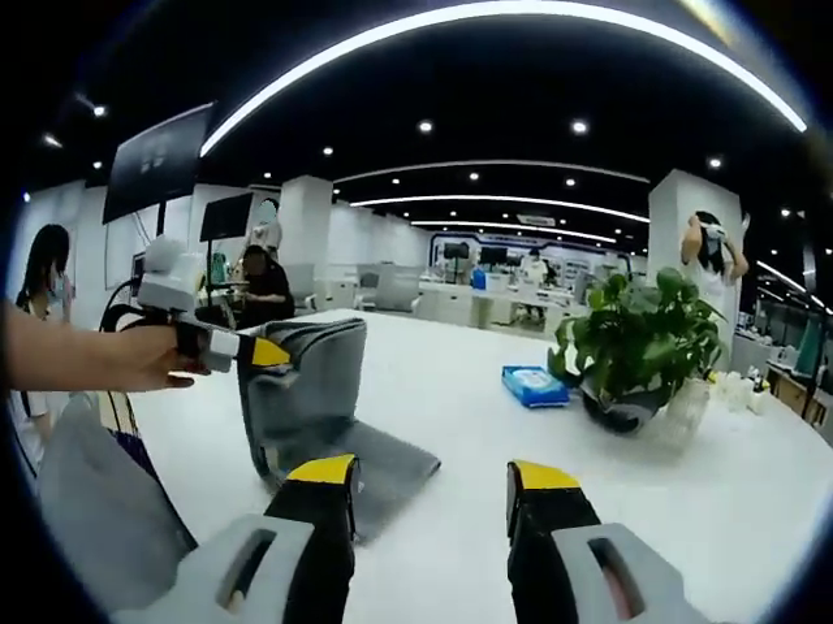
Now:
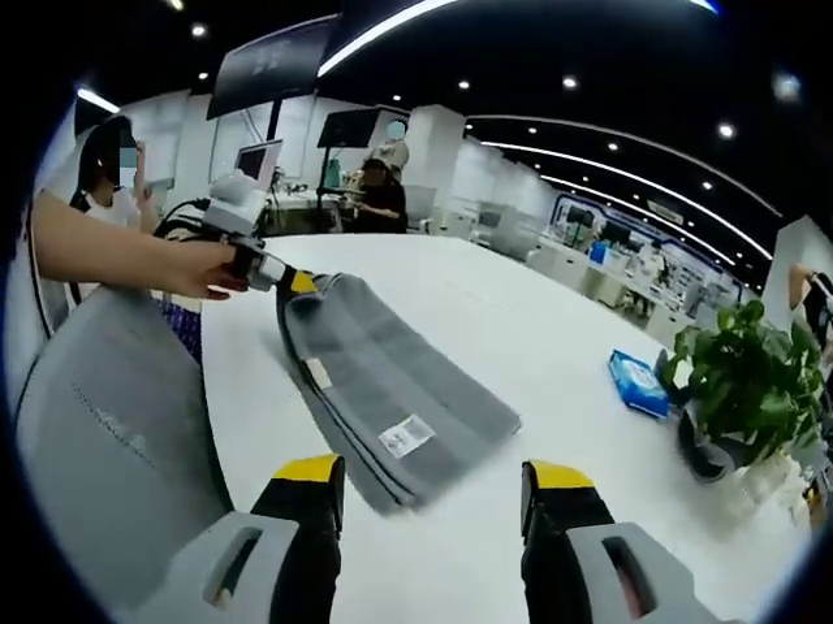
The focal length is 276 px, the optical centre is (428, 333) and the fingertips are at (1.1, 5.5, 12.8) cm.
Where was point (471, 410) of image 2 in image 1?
[395, 460]
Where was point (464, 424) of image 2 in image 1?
[390, 473]
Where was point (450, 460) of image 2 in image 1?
[380, 504]
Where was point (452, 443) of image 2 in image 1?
[378, 491]
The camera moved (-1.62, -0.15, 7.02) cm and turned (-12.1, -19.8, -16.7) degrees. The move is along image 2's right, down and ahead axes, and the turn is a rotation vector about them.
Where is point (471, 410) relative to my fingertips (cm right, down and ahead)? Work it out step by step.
In image 1: (395, 460)
Lens distortion: too large to triangulate
Depth ~ 29.4 cm
Right of the camera ~ 4.8 cm
Down from the camera ~ 8.5 cm
From the fingertips = (right, down, depth) - fingertips = (4.8, 8.5, 29.4) - (1.1, 5.5, 12.8) = (3.7, 3.0, 16.6) cm
Between the fingers? no
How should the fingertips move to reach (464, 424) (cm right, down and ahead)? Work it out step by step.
In image 1: (390, 473)
Lens distortion: too large to triangulate
Depth ~ 27.6 cm
Right of the camera ~ 3.8 cm
Down from the camera ~ 9.5 cm
From the fingertips = (right, down, depth) - fingertips = (3.8, 9.5, 27.6) - (1.1, 5.5, 12.8) = (2.7, 4.0, 14.8) cm
Between the fingers? no
